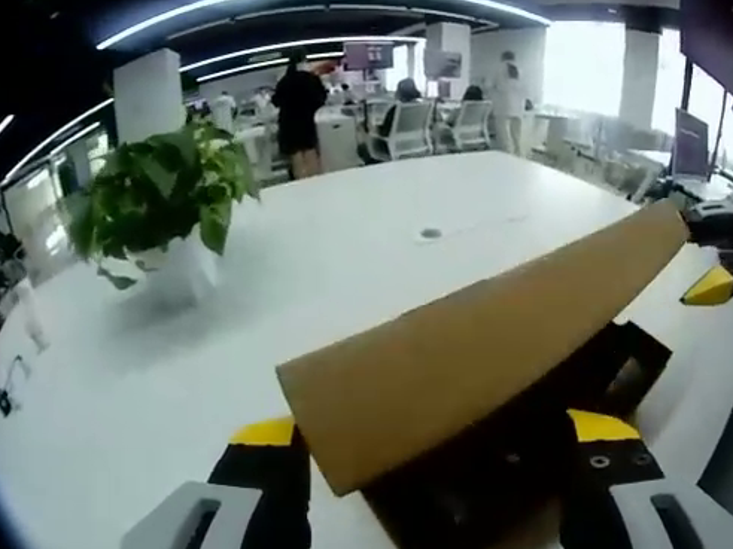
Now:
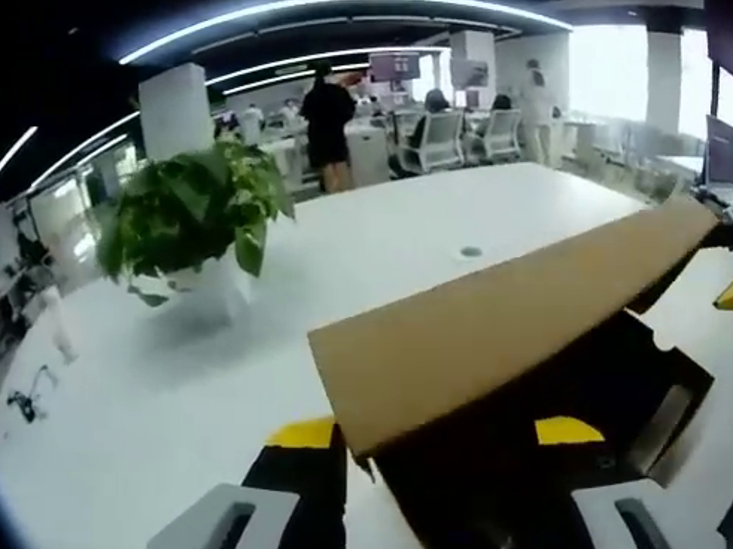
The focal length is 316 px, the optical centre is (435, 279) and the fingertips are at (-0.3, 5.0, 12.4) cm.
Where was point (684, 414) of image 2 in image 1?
[643, 388]
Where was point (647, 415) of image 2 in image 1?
[604, 389]
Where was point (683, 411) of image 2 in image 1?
[641, 385]
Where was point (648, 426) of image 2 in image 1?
[605, 396]
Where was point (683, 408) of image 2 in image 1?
[642, 383]
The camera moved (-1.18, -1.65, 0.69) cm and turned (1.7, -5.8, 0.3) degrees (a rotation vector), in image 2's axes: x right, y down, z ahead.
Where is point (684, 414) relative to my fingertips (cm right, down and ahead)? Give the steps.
Same point in image 1: (643, 388)
Lens distortion: too large to triangulate
Depth by eye ~ 20.7 cm
Right of the camera ~ 23.5 cm
Down from the camera ~ 12.8 cm
Offset = (right, down, depth) - fingertips = (23.5, 12.8, 20.7) - (-0.3, 5.0, 12.4) = (23.8, 7.8, 8.3) cm
Would the fingertips close on that exact spot? no
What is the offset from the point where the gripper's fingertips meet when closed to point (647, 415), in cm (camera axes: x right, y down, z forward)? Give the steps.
Same point in image 1: (604, 389)
Lens distortion: too large to triangulate
Depth by eye ~ 23.0 cm
Right of the camera ~ 20.2 cm
Down from the camera ~ 13.1 cm
Offset = (right, down, depth) - fingertips = (20.2, 13.1, 23.0) - (-0.3, 5.0, 12.4) = (20.5, 8.1, 10.6) cm
Would the fingertips close on that exact spot? no
